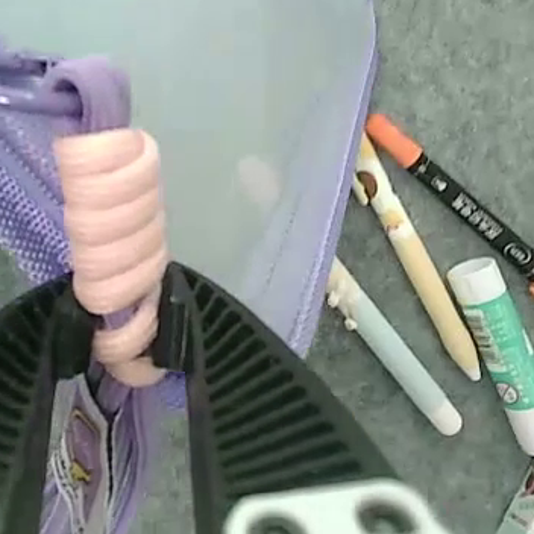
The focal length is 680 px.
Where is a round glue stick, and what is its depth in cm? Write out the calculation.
Location: (475, 279)
Opposite edges: (487, 367), (533, 347)
Apparent span = √((533 - 487)² + (367 - 347)²) = 50 px
Physical span ≈ 1.9 cm
Depth = focal length · physical span / apparent span = 680 · 1.9 / 50 = 25.8 cm
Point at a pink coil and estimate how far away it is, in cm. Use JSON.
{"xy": [111, 279], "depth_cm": 11.8}
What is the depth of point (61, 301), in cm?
11.9
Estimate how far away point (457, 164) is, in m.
0.29
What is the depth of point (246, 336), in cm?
11.1
